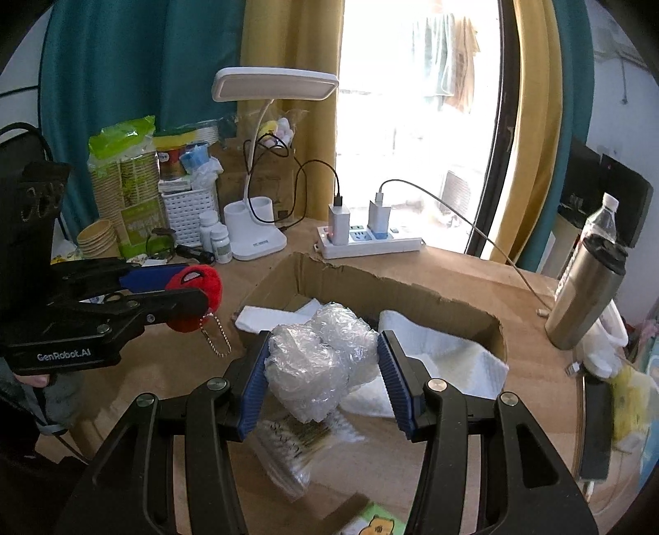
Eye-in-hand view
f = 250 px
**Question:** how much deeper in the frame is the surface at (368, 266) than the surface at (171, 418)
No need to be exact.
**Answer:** 14 inches

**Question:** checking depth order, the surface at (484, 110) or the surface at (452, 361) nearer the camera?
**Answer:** the surface at (452, 361)

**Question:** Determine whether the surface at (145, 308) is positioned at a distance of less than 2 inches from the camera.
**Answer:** no

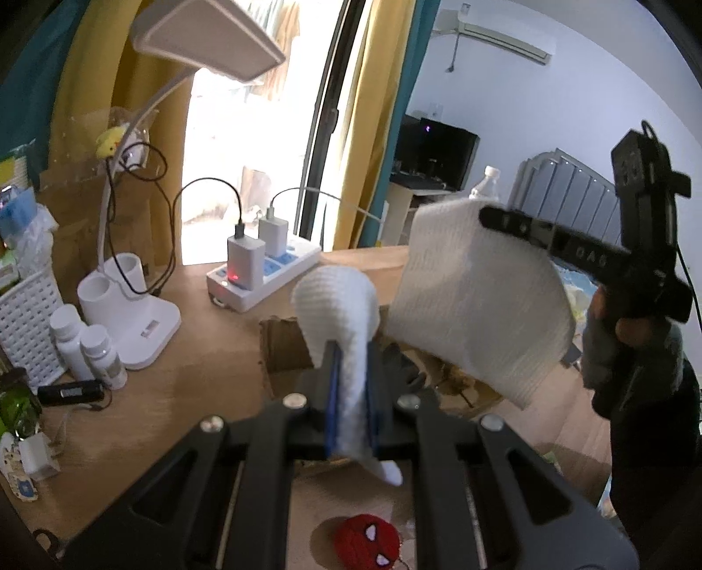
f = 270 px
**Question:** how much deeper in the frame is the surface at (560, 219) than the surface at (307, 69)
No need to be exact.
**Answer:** 20 inches

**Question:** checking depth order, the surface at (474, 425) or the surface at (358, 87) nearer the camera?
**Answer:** the surface at (474, 425)

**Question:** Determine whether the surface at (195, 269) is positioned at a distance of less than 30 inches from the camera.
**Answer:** yes

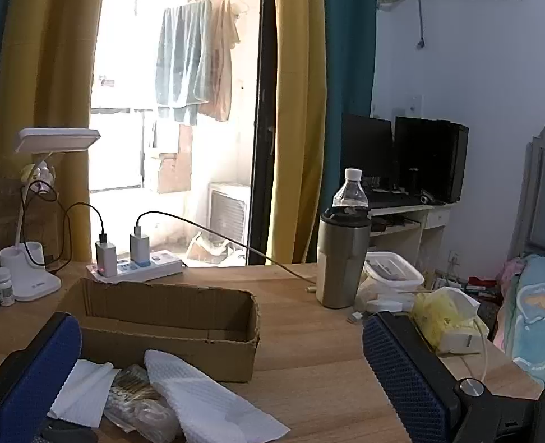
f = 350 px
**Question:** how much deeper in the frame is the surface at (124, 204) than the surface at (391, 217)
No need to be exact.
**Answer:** 20 inches

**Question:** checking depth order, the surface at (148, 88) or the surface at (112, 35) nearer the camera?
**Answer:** the surface at (112, 35)

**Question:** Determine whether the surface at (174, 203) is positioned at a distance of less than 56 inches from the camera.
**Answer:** no

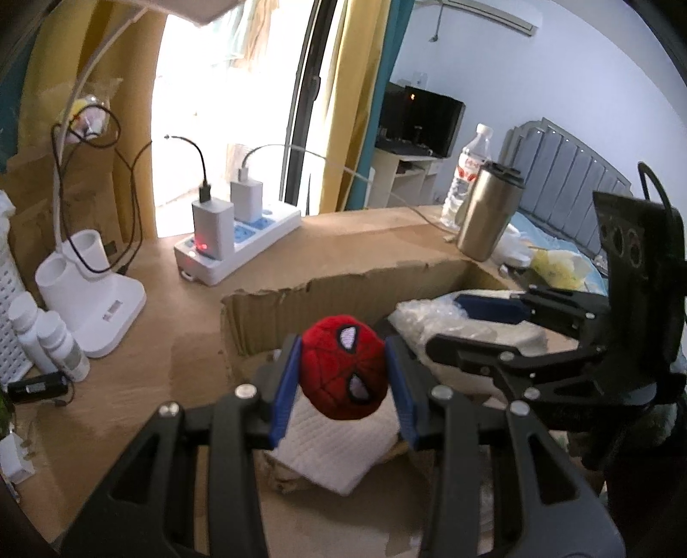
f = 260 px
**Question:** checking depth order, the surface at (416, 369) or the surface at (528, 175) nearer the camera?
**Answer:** the surface at (416, 369)

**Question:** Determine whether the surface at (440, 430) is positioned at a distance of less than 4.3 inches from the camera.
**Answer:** yes

